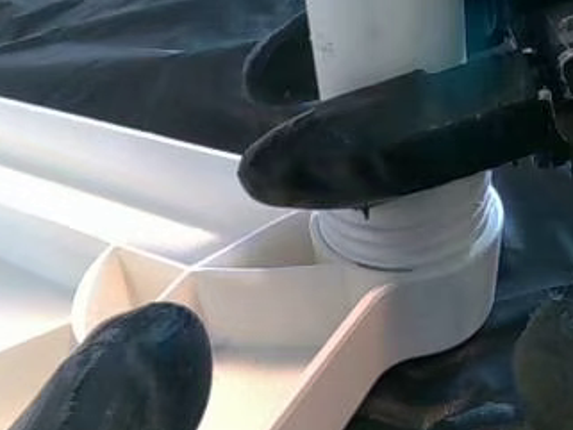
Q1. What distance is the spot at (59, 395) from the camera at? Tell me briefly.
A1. 73 mm or so.

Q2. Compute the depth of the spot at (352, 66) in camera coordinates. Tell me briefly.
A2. Around 179 mm.

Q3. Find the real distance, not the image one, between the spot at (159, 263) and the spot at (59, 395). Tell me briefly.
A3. 143 mm

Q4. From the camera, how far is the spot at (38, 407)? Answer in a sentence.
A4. It's about 72 mm away.

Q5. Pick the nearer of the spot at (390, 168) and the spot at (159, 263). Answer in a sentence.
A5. The closer one is the spot at (390, 168).

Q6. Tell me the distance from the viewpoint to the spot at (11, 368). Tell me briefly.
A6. Approximately 200 mm.

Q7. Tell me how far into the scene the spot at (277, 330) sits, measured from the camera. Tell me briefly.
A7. Looks like 213 mm.

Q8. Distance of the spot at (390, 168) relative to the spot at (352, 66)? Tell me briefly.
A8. Approximately 31 mm.

